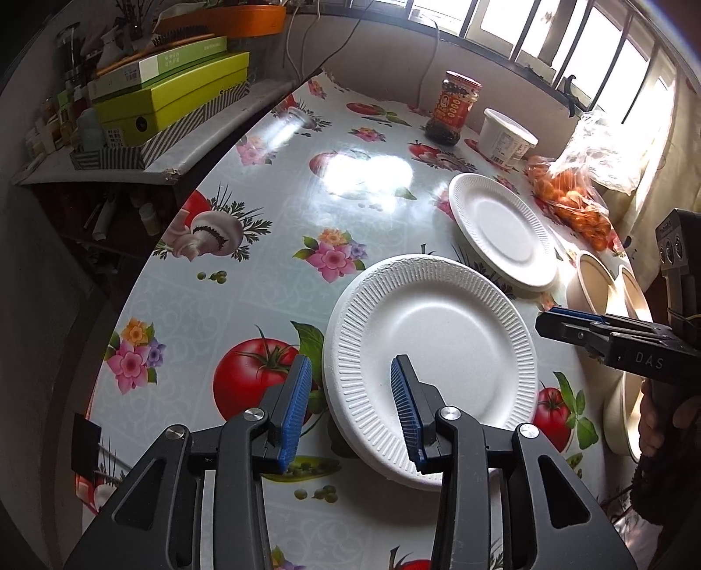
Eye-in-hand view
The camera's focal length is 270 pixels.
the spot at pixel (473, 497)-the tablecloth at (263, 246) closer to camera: the spot at pixel (473, 497)
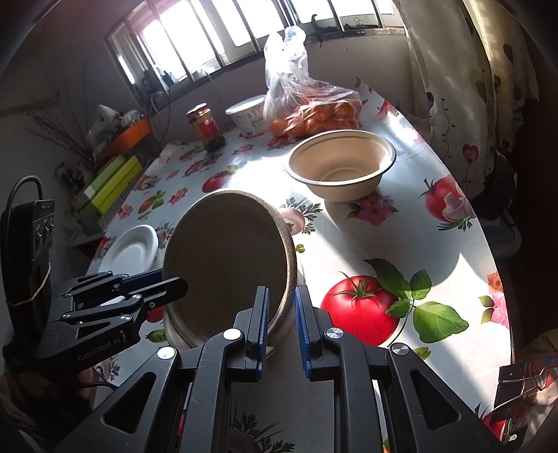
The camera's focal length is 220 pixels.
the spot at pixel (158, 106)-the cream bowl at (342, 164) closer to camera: the cream bowl at (342, 164)
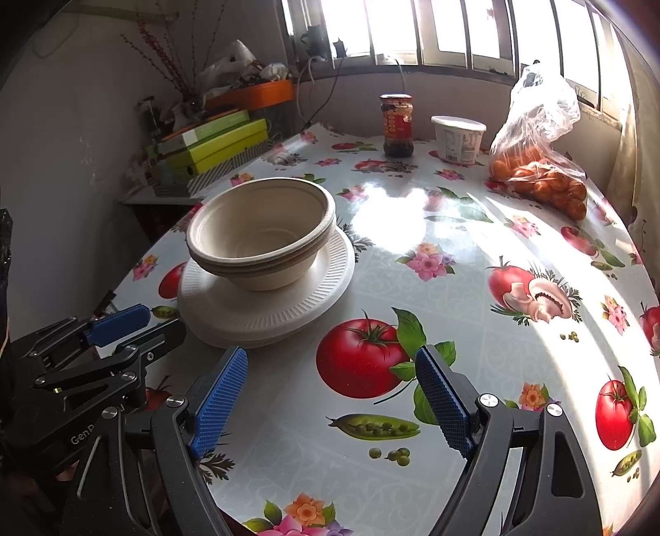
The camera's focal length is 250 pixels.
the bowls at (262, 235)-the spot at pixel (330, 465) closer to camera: the spot at pixel (330, 465)
